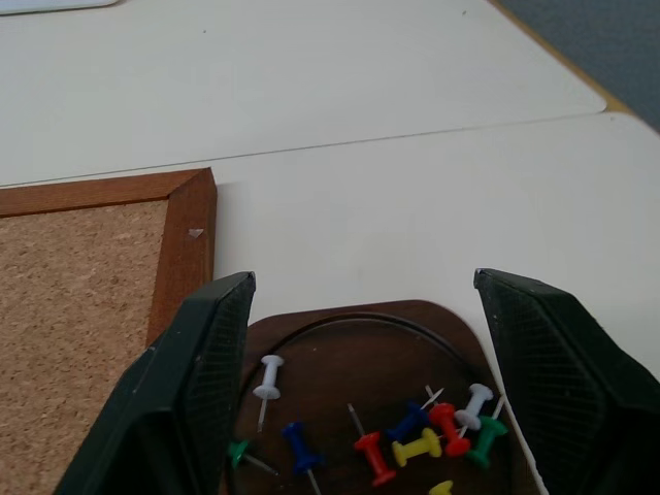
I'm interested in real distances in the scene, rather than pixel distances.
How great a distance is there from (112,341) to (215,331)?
95 mm

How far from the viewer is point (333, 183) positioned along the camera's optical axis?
212 millimetres

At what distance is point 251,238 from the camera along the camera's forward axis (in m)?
0.184

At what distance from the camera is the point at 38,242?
0.175 m

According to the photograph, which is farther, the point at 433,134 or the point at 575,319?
the point at 433,134

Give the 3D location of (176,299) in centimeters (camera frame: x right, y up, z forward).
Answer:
(-5.6, -1.9, 15.3)

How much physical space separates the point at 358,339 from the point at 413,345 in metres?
0.020

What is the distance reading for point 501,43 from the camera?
31.9 centimetres

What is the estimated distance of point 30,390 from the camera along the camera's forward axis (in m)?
0.134

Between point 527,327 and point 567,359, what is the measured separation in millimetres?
13

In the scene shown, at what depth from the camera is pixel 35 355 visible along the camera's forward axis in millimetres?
142

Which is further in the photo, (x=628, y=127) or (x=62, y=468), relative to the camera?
(x=628, y=127)

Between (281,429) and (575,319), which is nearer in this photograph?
(575,319)

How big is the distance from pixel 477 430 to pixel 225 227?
0.429 feet

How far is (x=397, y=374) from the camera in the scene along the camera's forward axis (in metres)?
0.140

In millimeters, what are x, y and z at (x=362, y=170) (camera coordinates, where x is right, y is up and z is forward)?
(20, 42, 219)

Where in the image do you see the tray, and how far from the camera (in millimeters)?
(331, 360), 143 millimeters

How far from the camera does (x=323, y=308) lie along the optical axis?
0.162m
